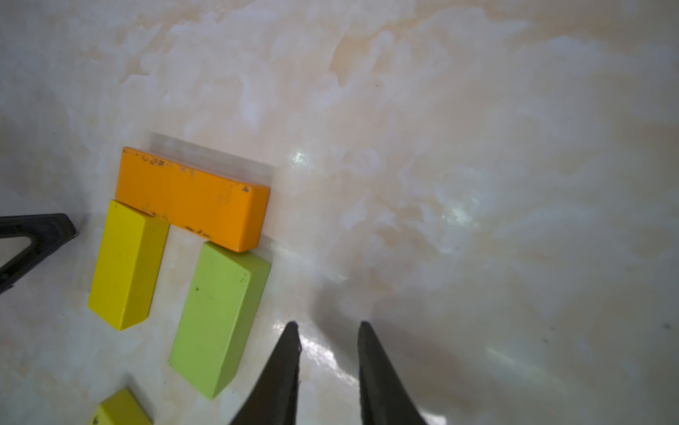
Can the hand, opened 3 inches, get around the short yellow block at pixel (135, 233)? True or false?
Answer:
true
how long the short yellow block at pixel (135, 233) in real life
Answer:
around 2.4 inches
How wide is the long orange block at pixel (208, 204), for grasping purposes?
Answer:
around 1.1 inches
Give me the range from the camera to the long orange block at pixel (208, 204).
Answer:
around 4.3 inches
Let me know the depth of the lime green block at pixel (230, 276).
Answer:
around 4.1 inches
